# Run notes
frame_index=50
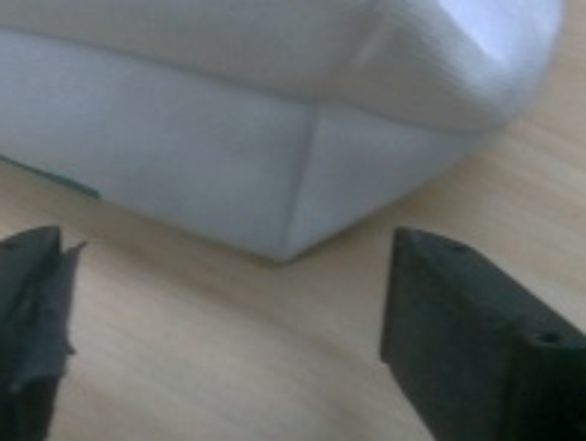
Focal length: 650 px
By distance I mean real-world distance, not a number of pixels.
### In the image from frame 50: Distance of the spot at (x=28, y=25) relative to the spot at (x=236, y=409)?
8.1 centimetres

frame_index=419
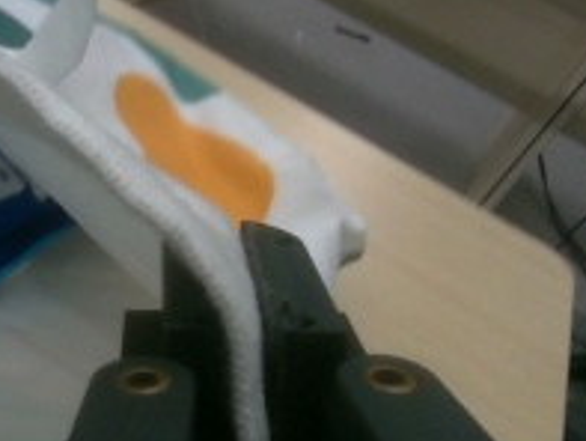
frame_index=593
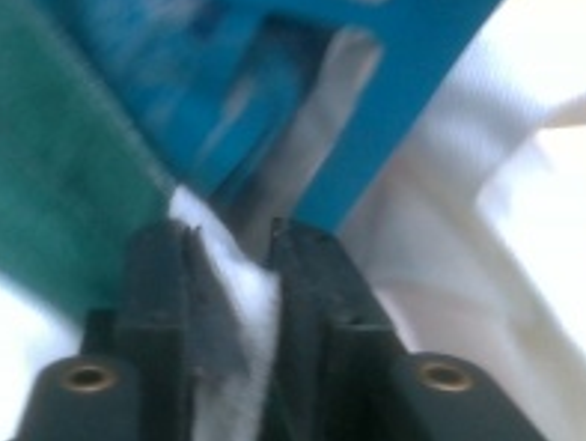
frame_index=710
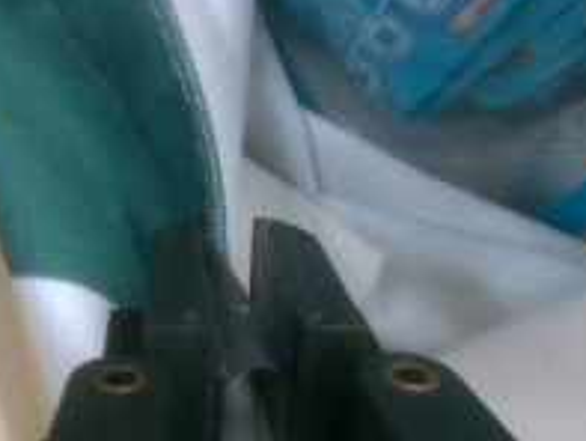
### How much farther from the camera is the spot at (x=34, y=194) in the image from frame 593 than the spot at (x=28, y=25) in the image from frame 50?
5.9 centimetres

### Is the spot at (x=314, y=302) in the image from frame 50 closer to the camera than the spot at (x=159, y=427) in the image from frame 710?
no

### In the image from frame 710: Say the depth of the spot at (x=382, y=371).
7.5 centimetres

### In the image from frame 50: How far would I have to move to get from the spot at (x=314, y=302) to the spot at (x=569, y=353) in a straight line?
6.7 centimetres

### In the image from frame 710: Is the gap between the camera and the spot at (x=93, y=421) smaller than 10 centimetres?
yes

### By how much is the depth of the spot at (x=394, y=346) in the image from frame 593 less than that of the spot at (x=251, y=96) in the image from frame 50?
3.8 centimetres

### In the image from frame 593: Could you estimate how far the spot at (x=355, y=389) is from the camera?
7.9 centimetres

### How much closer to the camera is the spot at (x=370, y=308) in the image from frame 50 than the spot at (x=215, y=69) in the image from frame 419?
39.9 centimetres

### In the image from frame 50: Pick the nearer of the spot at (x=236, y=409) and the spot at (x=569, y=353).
the spot at (x=569, y=353)

